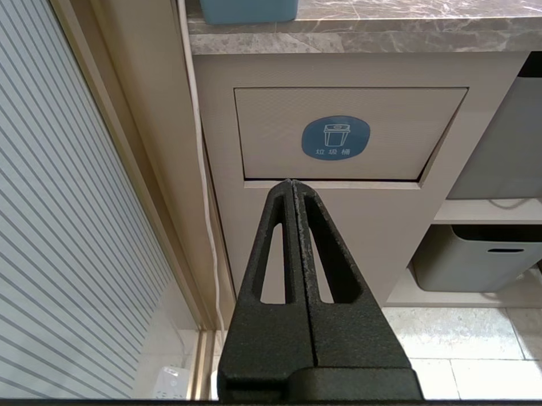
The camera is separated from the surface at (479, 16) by 15.0 inches.
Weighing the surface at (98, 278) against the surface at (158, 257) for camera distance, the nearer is the surface at (98, 278).
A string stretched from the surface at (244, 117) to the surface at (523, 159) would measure 19.8 inches.
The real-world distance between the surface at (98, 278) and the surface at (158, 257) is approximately 7.8 inches.
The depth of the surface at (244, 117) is 20.8 inches.
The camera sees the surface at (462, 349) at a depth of 40.6 inches.
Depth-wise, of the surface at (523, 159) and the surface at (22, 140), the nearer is the surface at (22, 140).
